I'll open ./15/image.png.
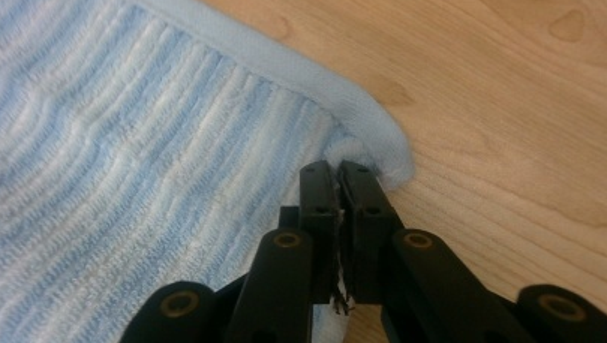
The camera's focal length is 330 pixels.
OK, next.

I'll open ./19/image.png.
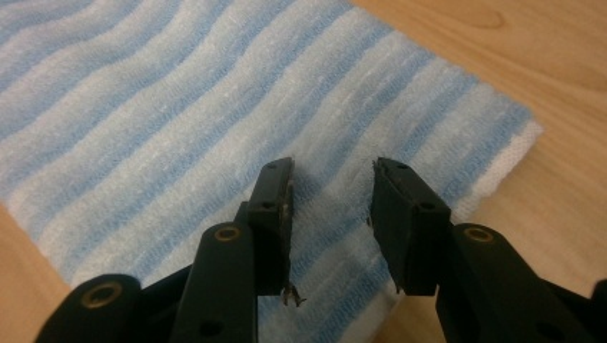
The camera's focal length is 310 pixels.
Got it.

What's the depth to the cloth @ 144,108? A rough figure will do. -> Approximately 5 inches
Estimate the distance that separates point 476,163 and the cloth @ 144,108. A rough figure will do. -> Approximately 5 inches
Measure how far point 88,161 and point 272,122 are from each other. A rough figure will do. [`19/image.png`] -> Approximately 3 inches
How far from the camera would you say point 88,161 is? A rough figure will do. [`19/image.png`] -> Approximately 4 inches
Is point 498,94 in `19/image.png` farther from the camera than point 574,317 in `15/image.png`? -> Yep
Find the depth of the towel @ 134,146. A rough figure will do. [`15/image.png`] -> Approximately 5 inches
